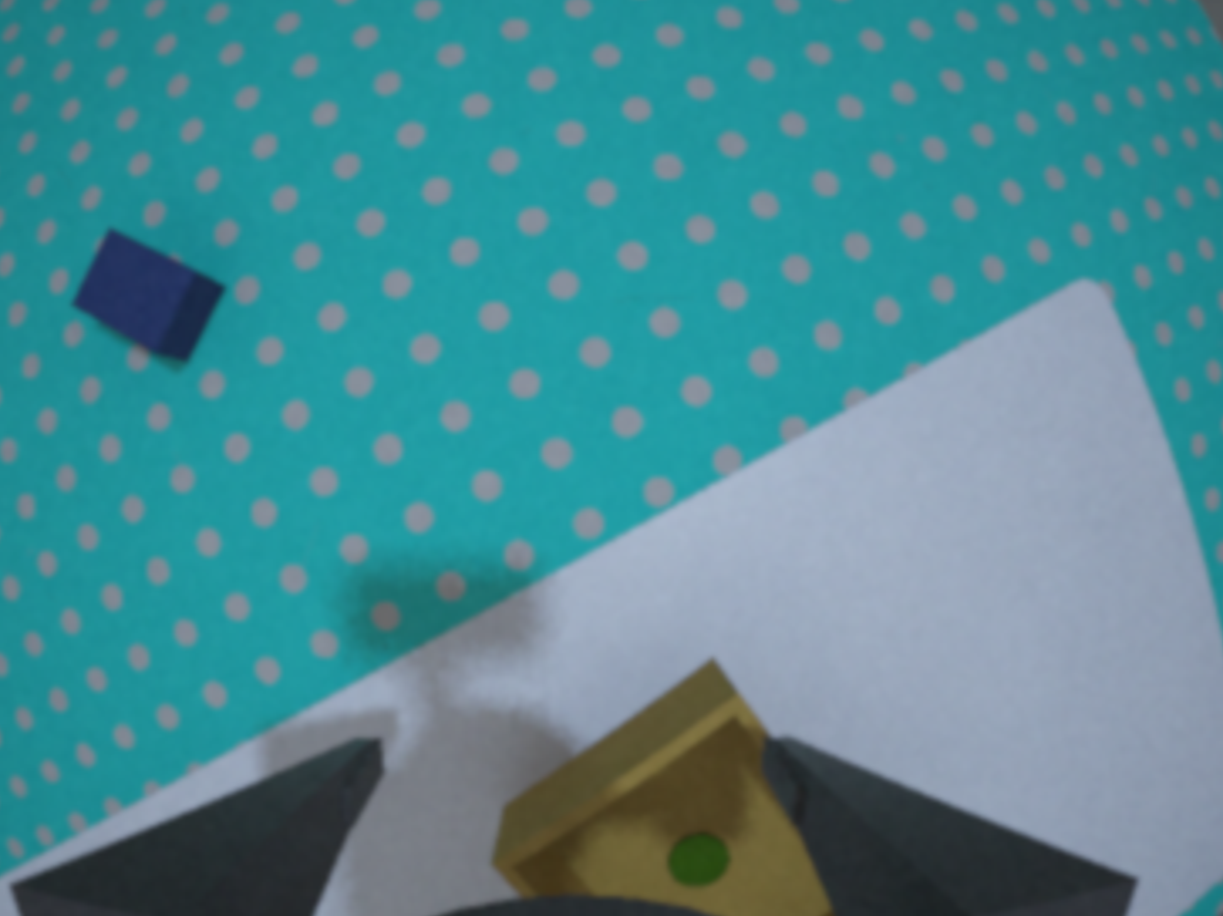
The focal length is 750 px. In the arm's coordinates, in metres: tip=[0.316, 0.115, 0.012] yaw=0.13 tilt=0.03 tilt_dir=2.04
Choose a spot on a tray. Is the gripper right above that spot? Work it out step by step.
Tray: pixel (672, 813)
Where the gripper would land: (574, 688)
Offset right in the image ≈ 0.032 m
Offset up in the image ≈ -0.042 m
Image right, in the arm's axes = (cos(yaw), sin(yaw)) = (cos(0.13), sin(0.13)) = (0.992, 0.130)
Image up, in the arm's axes = (-sin(yaw), cos(yaw)) = (-0.130, 0.992)
Move = offset right × image right + offset up × image up = 0.032 × (0.992, 0.130) + (-0.042) × (-0.130, 0.992) = (0.037, -0.038) m
Goal = tip + move = (0.316, 0.115) + (0.037, -0.038) = (0.353, 0.077) m
Length of the move = √(0.037² + (-0.038)²) = 0.053 m
Lined up (within 0.02 m)? 0.053 ≥ 0.02, so no
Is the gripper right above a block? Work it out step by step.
Block: pixel (149, 298)
Where the gripper would land: (574, 688)
Offset right in the image ≈ -0.132 m
Offset up in the image ≈ 0.122 m
Image right, in the arm's axes = (cos(yaw), sin(yaw)) = (cos(0.13), sin(0.13)) = (0.992, 0.130)
Image up, in the arm's axes = (-sin(yaw), cos(yaw)) = (-0.130, 0.992)
Move = offset right × image right + offset up × image up = -0.132 × (0.992, 0.130) + 0.122 × (-0.130, 0.992) = (-0.147, 0.104) m
Goal = tip + move = (0.316, 0.115) + (-0.147, 0.104) = (0.169, 0.219) m
Length of the move = √((-0.147)² + 0.104²) = 0.180 m
Lined up (within 0.02 m)? 0.180 ≥ 0.02, so no
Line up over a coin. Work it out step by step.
Coin: pixel (699, 860)
Where the gripper would land: (574, 688)
Offset right in the image ≈ 0.041 m
Offset up in the image ≈ -0.060 m
Image right, in the arm's axes = (cos(yaw), sin(yaw)) = (cos(0.13), sin(0.13)) = (0.992, 0.130)
Image up, in the arm's axes = (-sin(yaw), cos(yaw)) = (-0.130, 0.992)
Move = offset right × image right + offset up × image up = 0.041 × (0.992, 0.130) + (-0.060) × (-0.130, 0.992) = (0.048, -0.054) m
Goal = tip + move = (0.316, 0.115) + (0.048, -0.054) = (0.364, 0.061) m
Length of the move = √(0.048² + (-0.054)²) = 0.072 m
Lined up to begin with (within 0.02 m)? 0.072 ≥ 0.02, so no
